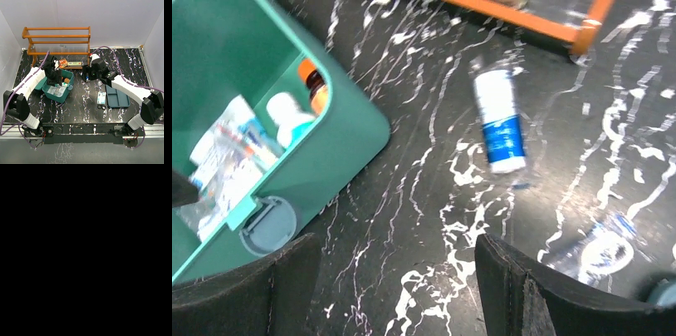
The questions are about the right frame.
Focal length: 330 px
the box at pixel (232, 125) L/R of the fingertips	Left.
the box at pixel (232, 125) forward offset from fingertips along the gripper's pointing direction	19.1 centimetres.
